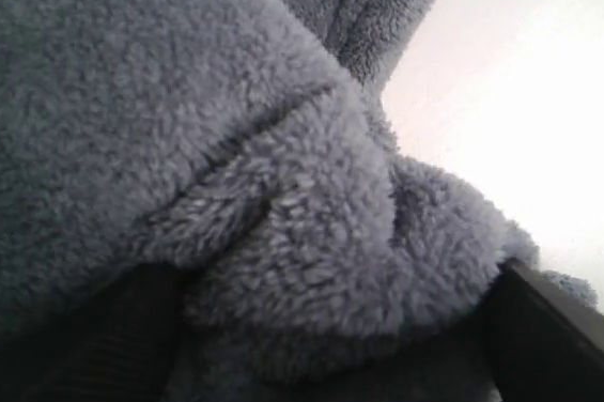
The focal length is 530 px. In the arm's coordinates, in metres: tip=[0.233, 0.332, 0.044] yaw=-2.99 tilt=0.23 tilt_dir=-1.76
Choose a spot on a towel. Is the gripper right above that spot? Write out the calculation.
Towel: pixel (308, 229)
Where the gripper would land: (334, 322)
Gap right in the image ≈ -0.007 m
Gap up in the image ≈ 0.026 m
Image right, in the arm's axes = (cos(yaw), sin(yaw)) = (cos(-2.99), sin(-2.99)) = (-0.989, -0.151)
Image up, in the arm's axes = (-sin(yaw), cos(yaw)) = (0.151, -0.989)
Move = gap right * image right + gap up * image up = -0.007 * (-0.989, -0.151) + 0.026 * (0.151, -0.989) = (0.011, -0.025) m
Target = tip + move = (0.233, 0.332) + (0.011, -0.025) = (0.244, 0.307) m
Distance to move = sqrt(0.011^2 + (-0.025)^2) = 0.027 m
Lined up (within 0.02 m)? 0.027 >= 0.02, so no
